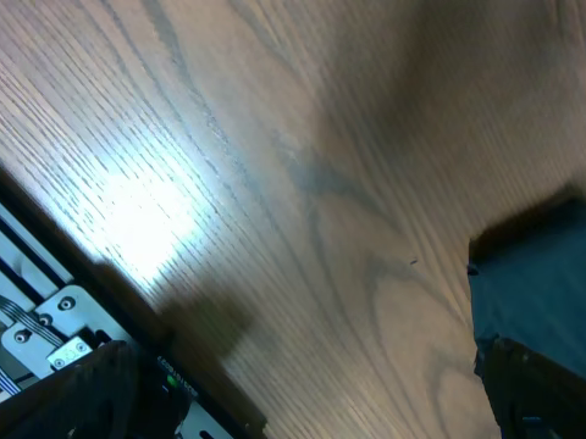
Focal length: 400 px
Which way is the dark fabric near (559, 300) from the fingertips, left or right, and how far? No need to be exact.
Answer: right by 19 cm
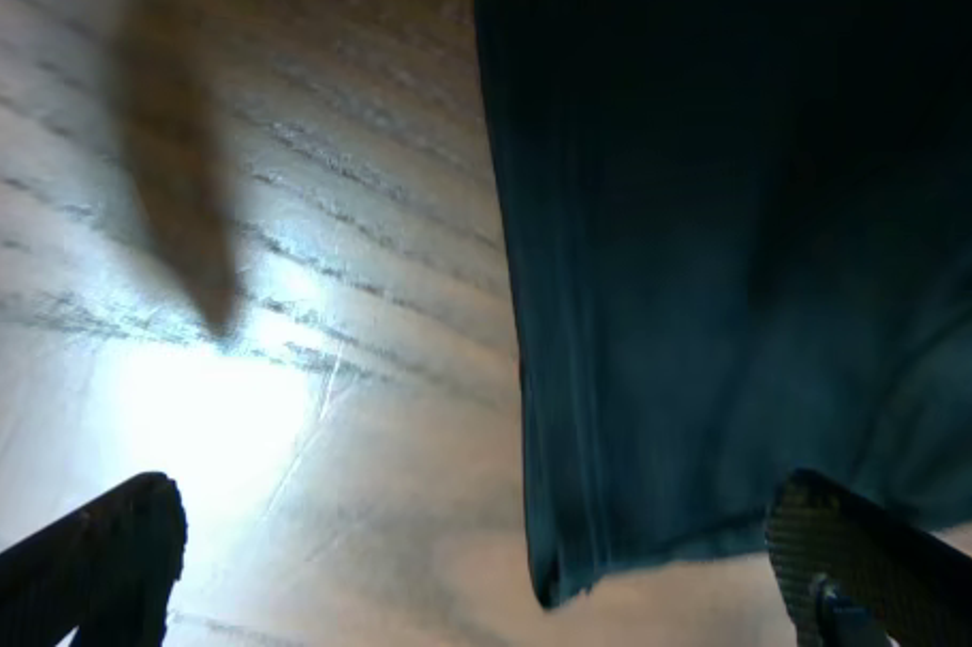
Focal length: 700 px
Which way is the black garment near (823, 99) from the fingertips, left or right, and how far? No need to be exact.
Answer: right by 5 cm
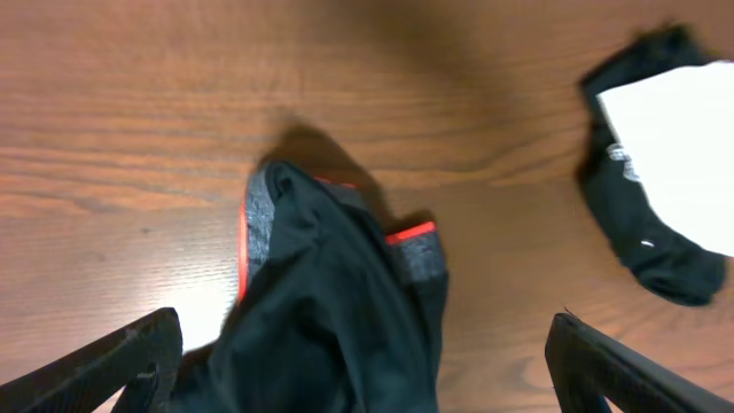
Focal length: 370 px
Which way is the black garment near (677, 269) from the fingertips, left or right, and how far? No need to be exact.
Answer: right by 29 cm
